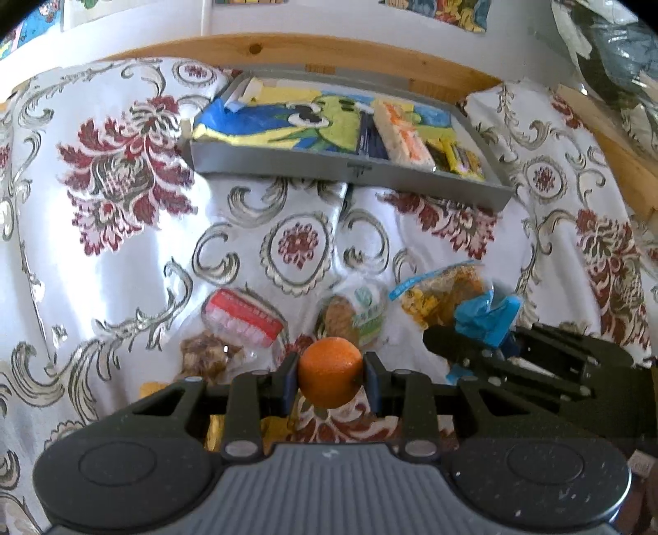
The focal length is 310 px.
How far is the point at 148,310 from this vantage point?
7.86 inches

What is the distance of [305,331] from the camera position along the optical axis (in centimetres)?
23.2

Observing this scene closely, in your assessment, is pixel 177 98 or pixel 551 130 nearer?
pixel 177 98

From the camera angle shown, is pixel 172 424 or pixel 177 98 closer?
pixel 172 424

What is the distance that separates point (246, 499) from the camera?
0.04m

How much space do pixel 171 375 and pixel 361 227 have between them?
0.663 feet

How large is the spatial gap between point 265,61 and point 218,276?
0.37m

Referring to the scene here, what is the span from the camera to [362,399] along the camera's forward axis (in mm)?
210

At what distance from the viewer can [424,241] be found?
0.944 ft

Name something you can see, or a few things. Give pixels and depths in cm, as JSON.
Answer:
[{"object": "green-labelled wrapper", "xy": [354, 319], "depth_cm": 20.7}, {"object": "grey tray", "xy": [346, 175], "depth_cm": 28.6}, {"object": "wooden rail", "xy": [329, 52], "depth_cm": 38.5}]

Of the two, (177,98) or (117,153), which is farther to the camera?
(177,98)

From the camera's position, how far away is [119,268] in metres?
0.20

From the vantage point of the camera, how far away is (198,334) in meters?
0.20

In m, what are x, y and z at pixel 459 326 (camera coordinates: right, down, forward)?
(0.081, 0.026, 0.179)

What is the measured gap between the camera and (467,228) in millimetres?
293

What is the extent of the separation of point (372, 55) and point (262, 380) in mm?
517

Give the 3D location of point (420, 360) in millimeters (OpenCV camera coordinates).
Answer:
(73, 62, 238)

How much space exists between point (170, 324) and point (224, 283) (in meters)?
0.06
